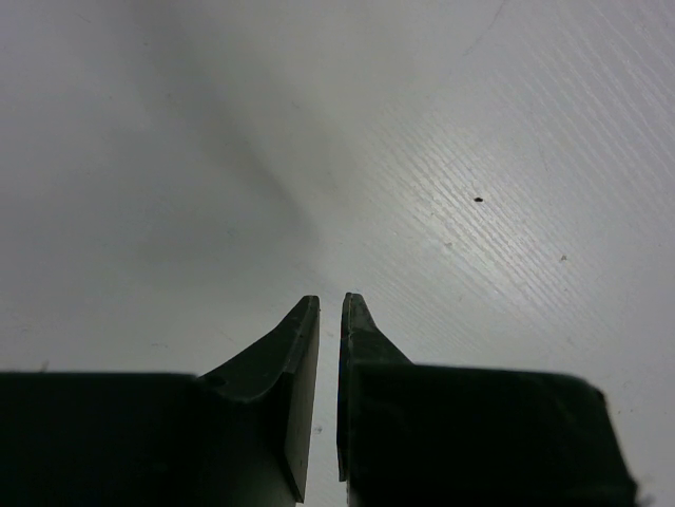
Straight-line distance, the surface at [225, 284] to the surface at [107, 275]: 5.6 cm.
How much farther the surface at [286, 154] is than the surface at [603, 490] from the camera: 14.7 cm.
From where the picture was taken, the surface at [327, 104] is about 16.9 cm away.
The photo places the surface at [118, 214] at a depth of 18.4 cm.
